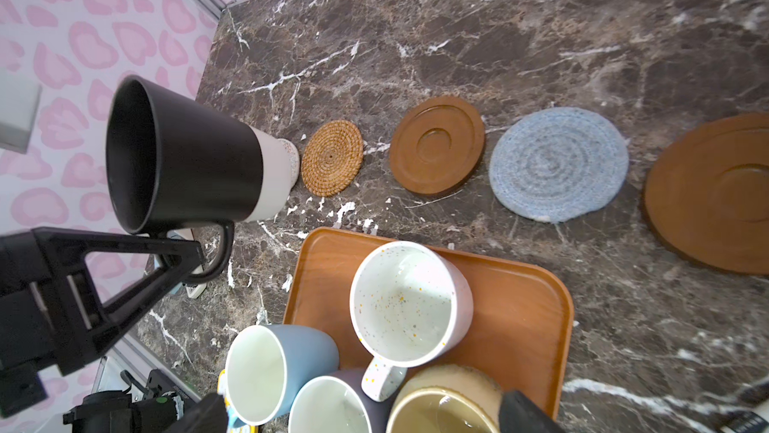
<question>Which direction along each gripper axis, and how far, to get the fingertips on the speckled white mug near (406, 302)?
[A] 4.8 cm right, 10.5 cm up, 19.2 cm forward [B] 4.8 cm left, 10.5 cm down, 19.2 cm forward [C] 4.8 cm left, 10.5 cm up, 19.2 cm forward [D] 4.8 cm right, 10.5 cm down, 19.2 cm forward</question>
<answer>D</answer>
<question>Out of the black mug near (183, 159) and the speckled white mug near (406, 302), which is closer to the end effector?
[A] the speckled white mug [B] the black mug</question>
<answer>B</answer>
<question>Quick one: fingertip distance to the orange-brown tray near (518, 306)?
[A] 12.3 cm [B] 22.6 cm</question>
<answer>B</answer>
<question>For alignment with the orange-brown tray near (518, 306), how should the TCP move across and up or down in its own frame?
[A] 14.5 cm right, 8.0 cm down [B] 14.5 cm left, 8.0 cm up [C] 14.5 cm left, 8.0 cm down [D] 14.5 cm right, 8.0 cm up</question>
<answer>A</answer>
